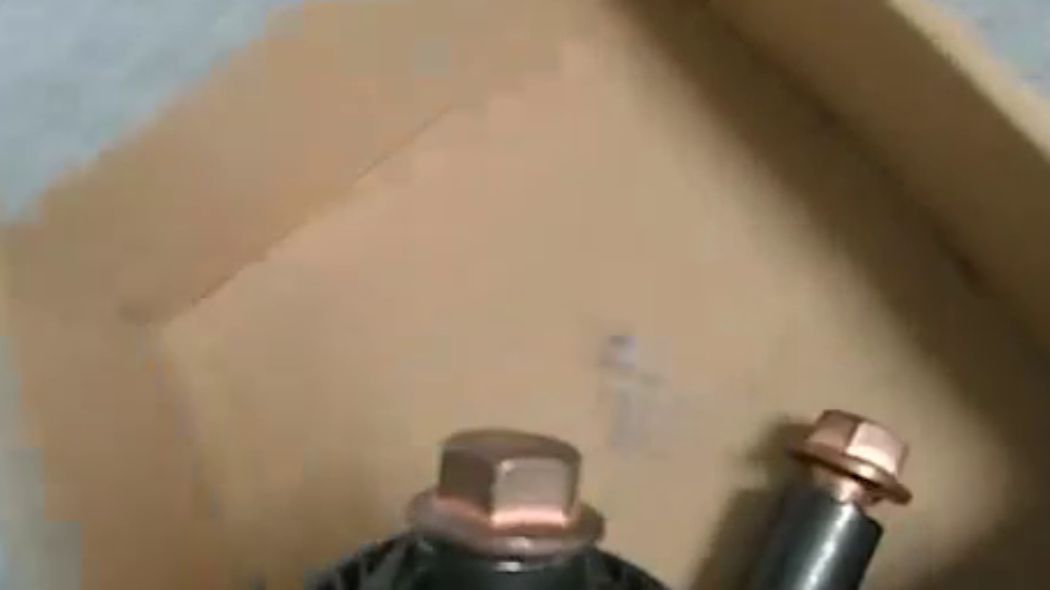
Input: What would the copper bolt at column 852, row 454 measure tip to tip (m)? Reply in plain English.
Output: 0.019 m, roughly.
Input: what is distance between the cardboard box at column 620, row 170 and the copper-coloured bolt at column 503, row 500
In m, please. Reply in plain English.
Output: My estimate is 0.119 m.
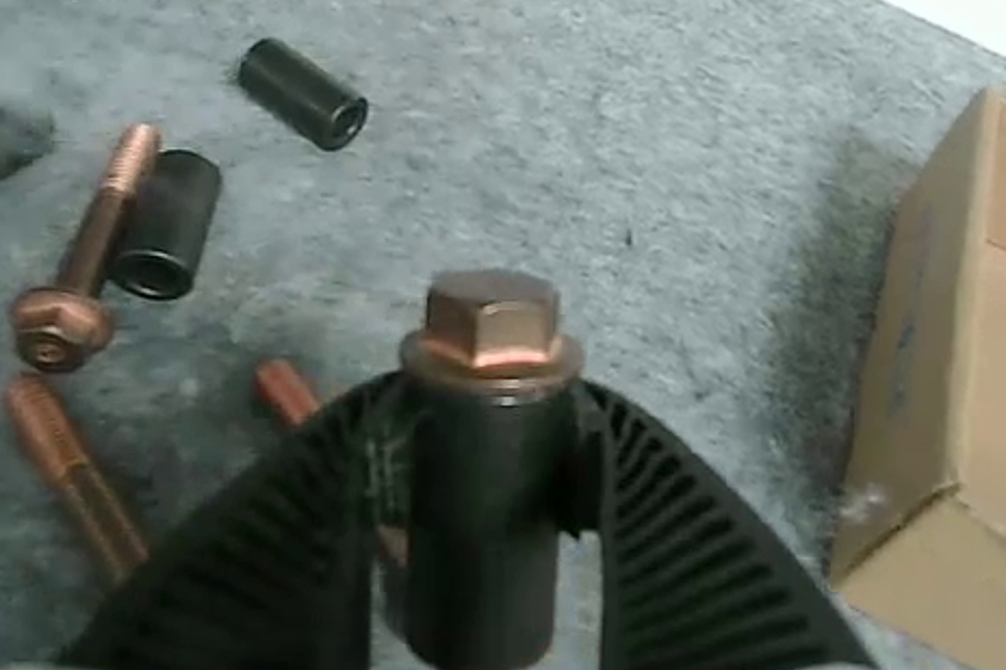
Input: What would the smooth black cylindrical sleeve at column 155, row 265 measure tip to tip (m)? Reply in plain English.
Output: 0.037 m, roughly.
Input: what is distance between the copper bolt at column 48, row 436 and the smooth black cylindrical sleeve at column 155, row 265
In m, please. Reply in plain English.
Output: My estimate is 0.043 m.
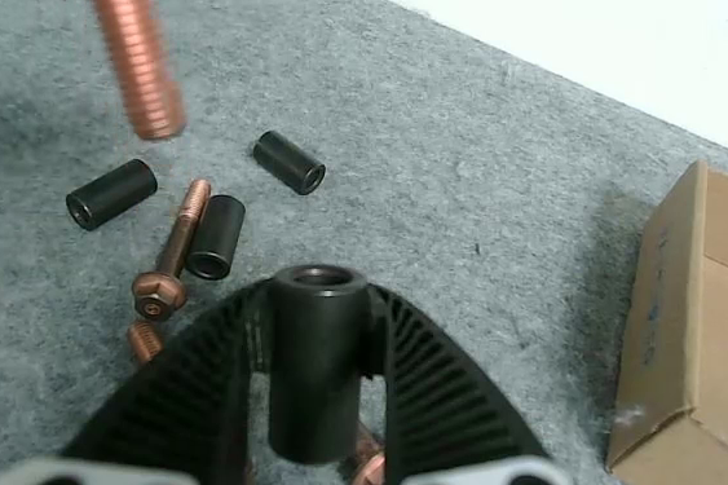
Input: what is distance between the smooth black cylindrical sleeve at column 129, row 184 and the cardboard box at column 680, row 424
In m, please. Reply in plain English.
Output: My estimate is 0.222 m.
